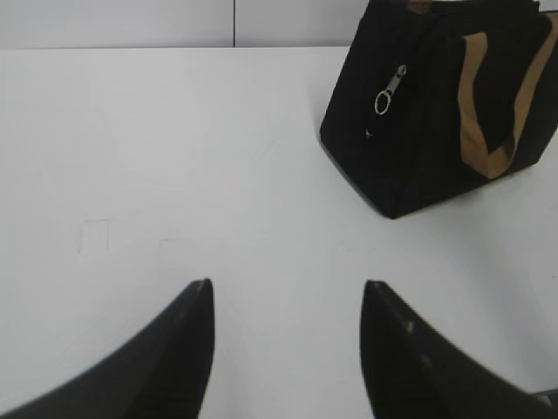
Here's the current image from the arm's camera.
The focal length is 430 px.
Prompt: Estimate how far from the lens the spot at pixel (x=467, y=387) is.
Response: 7.1 cm

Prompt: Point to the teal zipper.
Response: This photo doesn't show any teal zipper.

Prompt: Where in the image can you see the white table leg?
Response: I can't see the white table leg here.

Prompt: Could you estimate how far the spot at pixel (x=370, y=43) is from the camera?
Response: 37.9 cm

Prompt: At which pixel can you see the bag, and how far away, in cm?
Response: (x=436, y=113), 35.8 cm

